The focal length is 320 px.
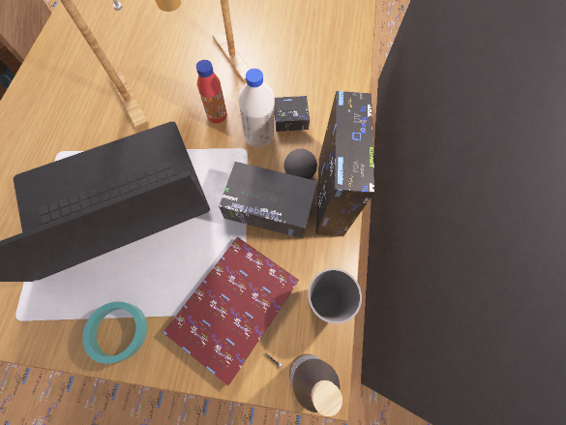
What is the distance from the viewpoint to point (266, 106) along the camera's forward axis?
0.582 m

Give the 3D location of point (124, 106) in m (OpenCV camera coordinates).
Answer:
(-0.354, -0.239, 0.714)

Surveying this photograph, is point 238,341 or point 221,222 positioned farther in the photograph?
point 221,222

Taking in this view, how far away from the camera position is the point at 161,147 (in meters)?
0.675

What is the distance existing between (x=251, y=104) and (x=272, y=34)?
35.6cm

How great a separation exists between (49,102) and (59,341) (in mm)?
522

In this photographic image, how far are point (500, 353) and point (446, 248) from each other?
260 mm

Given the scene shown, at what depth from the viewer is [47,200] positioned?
62.8 cm

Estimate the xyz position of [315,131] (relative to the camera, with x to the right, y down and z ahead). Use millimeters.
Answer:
(74, -182, 715)

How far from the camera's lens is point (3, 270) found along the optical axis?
467mm

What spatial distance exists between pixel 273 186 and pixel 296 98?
0.773 ft

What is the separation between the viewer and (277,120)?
0.680 metres

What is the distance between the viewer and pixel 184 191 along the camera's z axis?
18.71 inches

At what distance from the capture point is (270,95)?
22.94 inches

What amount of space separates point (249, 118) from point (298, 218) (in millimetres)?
212

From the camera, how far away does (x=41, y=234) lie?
407mm

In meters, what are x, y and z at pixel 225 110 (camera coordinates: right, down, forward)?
(-0.126, -0.225, 0.706)

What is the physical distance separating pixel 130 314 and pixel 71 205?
0.805 ft

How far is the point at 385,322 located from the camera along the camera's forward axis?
105.0 cm
